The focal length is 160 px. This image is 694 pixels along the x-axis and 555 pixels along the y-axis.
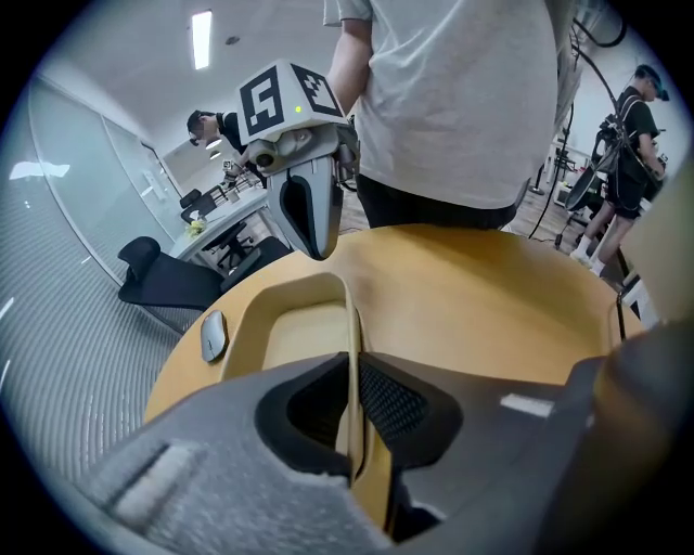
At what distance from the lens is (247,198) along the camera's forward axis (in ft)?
3.227

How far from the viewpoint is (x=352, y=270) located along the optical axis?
269 mm

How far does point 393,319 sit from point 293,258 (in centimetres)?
24.5

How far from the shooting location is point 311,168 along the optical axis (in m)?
0.142

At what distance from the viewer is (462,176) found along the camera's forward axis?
202 mm

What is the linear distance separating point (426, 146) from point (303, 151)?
0.640 feet

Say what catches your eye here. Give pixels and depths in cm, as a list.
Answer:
- beige rectangular plastic container (292, 331): 15.9 cm

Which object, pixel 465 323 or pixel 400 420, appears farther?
pixel 465 323

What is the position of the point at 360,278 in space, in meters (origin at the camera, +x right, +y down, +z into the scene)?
(0.017, 0.007, 0.253)

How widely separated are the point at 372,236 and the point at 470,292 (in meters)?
0.200

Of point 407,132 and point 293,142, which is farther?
point 407,132

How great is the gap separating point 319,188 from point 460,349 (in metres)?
0.220

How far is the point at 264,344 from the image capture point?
0.502ft

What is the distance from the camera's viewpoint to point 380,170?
280 millimetres

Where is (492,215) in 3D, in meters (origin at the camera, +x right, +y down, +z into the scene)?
(0.261, -0.107, 0.233)

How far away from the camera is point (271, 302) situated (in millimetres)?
162

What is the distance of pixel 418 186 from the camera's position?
10.00 inches

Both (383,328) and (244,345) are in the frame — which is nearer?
(244,345)
